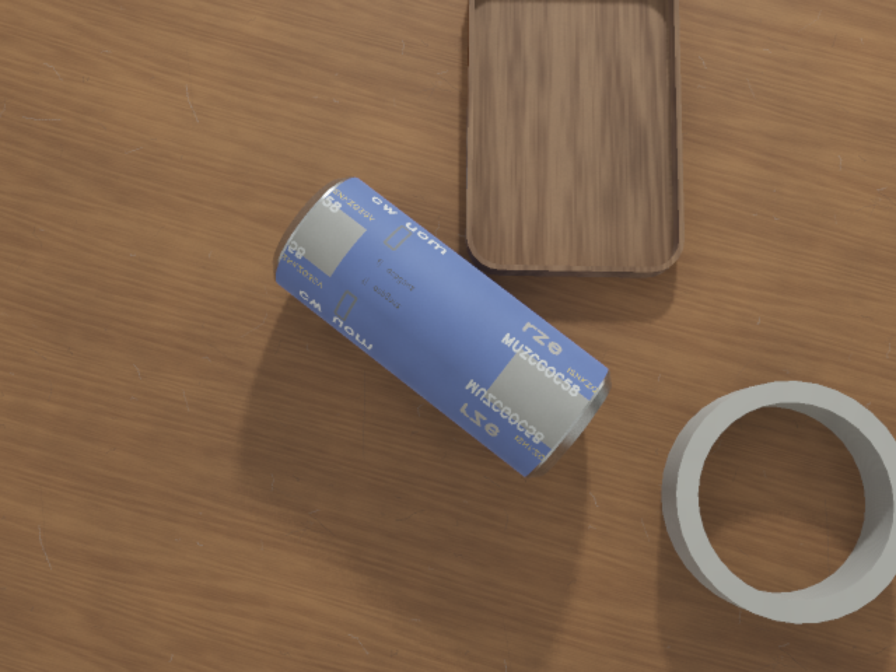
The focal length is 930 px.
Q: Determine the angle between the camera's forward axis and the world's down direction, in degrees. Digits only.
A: 8
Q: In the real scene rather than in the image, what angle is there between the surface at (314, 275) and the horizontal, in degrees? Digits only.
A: 40
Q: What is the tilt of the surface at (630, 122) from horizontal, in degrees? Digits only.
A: 0
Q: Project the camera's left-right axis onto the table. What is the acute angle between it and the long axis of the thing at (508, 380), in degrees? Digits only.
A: 38
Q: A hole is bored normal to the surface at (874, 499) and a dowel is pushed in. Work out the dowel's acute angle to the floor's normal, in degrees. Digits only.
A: 90
